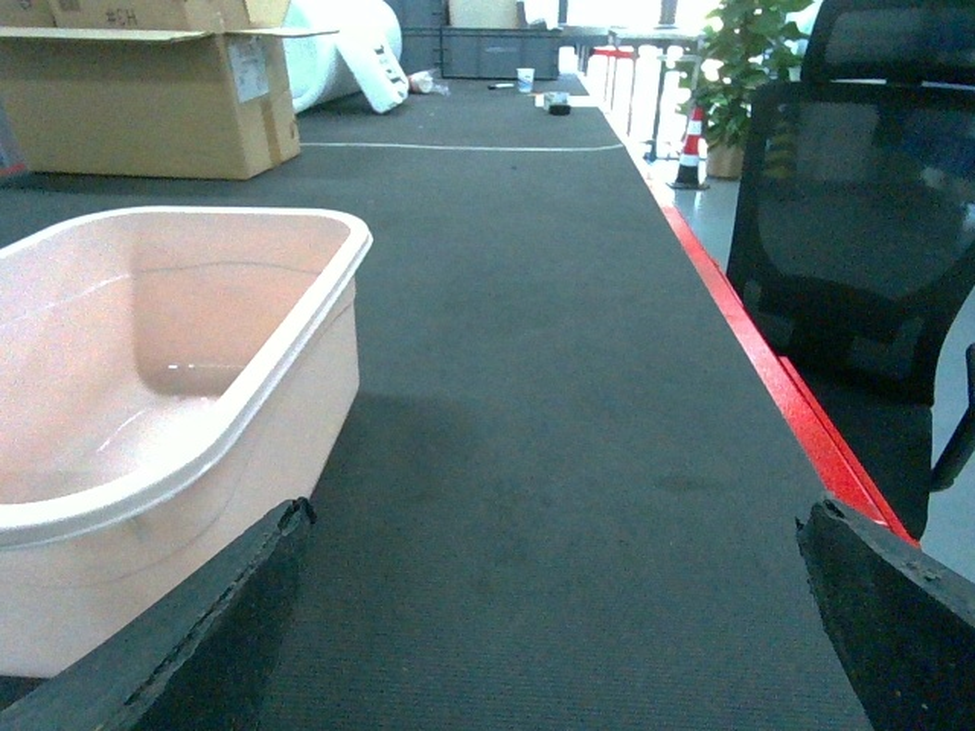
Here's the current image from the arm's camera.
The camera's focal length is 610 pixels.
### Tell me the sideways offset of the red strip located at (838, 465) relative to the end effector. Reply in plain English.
The side-to-side move that centers the gripper on the red strip located at (838, 465) is 23.8 centimeters right.

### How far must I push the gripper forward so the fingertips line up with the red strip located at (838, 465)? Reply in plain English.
Depth-wise, along the approach, the red strip located at (838, 465) lies in front of the fingers by 28.2 centimeters.

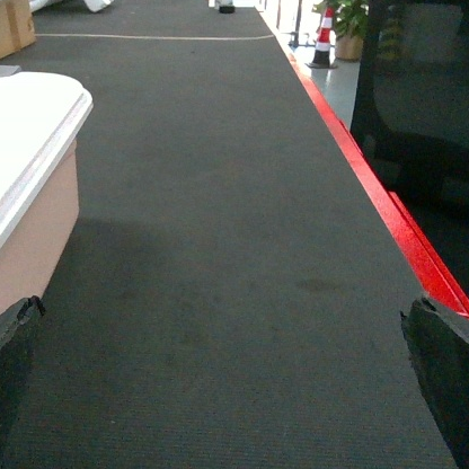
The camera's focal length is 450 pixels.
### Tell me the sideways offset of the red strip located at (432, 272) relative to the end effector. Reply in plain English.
The side-to-side move that centers the gripper on the red strip located at (432, 272) is 24.0 centimeters right.

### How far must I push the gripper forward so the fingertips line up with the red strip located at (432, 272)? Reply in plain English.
Depth-wise, along the approach, the red strip located at (432, 272) lies in front of the fingers by 28.5 centimeters.

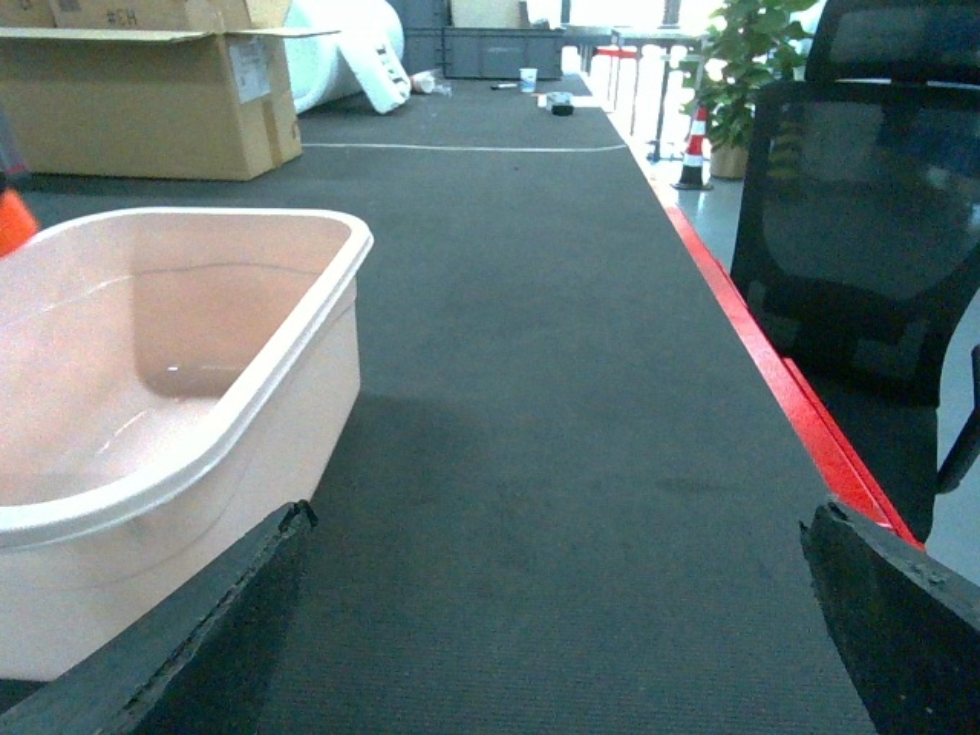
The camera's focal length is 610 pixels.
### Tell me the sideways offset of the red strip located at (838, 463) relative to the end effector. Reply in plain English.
The side-to-side move that centers the gripper on the red strip located at (838, 463) is 23.8 centimeters right.

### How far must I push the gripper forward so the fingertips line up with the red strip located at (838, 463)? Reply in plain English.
Depth-wise, along the approach, the red strip located at (838, 463) lies in front of the fingers by 28.8 centimeters.

